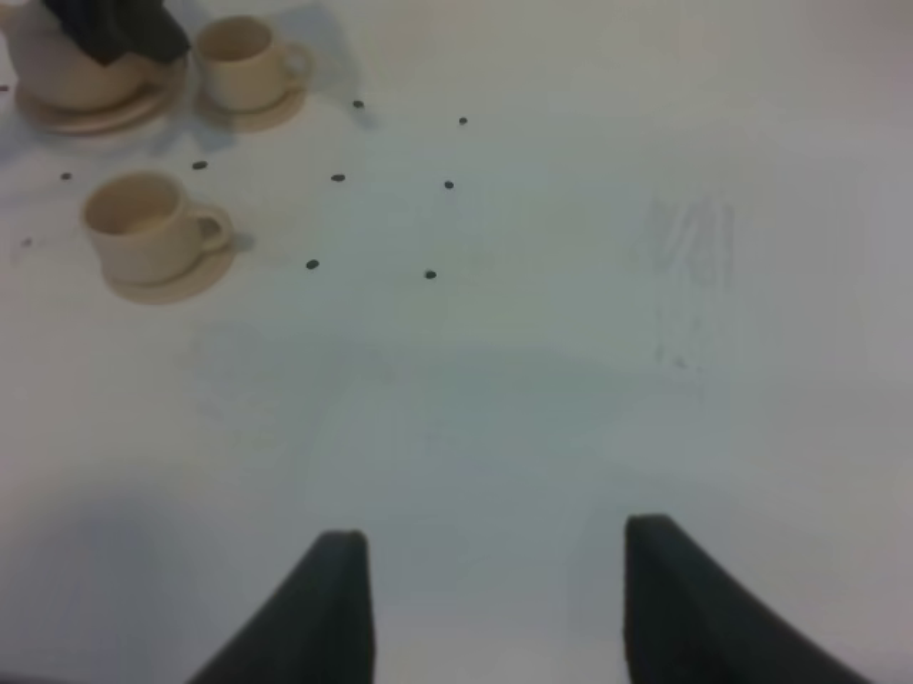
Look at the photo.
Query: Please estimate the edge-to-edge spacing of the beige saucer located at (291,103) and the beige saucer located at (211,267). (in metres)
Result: 0.101
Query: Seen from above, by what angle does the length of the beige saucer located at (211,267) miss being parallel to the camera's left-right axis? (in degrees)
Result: 23
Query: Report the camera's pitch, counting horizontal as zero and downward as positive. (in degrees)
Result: 52
